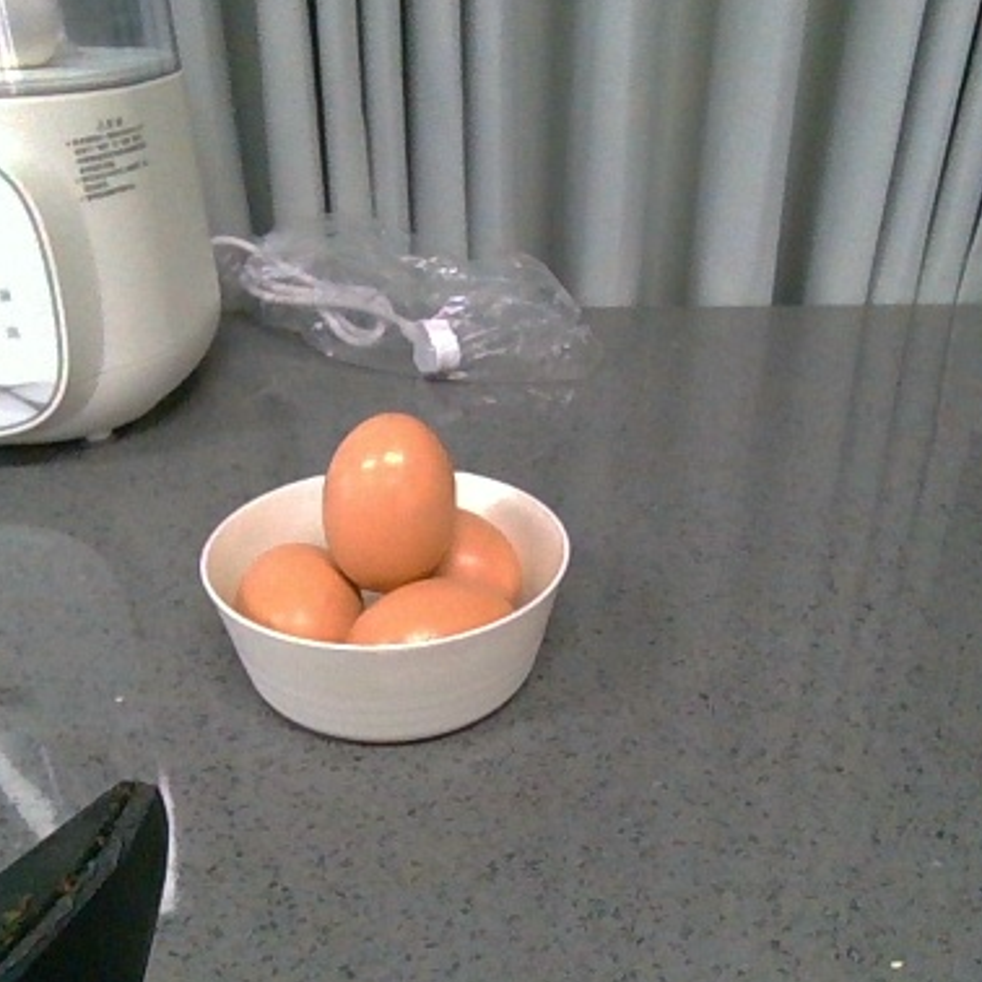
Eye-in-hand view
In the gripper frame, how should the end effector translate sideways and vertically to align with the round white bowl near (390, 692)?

left by 35 millimetres / down by 109 millimetres

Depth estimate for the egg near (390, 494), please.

approx. 319 millimetres

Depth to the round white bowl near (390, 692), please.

approx. 301 millimetres

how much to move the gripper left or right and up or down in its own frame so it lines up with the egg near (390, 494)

left by 37 millimetres / down by 68 millimetres

